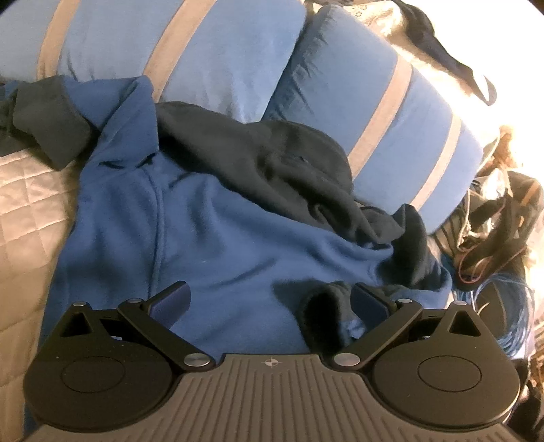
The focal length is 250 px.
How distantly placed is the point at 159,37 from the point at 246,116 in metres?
0.19

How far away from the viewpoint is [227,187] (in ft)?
1.04

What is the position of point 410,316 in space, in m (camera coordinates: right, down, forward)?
(0.050, 0.031, 0.077)

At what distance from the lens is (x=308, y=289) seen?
29.4 cm

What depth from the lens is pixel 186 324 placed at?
0.662 ft

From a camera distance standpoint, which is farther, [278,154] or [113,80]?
[278,154]

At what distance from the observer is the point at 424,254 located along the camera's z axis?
390 mm

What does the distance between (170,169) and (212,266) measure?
0.14m

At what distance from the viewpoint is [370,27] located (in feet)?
1.30

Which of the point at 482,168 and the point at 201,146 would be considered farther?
the point at 482,168

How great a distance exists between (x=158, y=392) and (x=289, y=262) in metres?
0.26

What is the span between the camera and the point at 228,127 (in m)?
0.33

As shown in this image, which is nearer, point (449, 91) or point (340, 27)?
point (340, 27)

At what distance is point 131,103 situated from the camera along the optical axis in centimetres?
20.2

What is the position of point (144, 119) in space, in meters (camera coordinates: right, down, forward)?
(-0.127, -0.110, 0.214)

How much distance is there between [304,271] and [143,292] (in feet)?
0.62

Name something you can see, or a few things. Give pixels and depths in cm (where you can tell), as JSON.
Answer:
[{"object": "pale quilted bedspread", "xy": [24, 211]}, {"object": "blue fleece hoodie", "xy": [217, 238], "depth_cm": 26.4}, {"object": "dark navy hood", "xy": [272, 163], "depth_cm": 34.3}]

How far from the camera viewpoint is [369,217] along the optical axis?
0.40 m
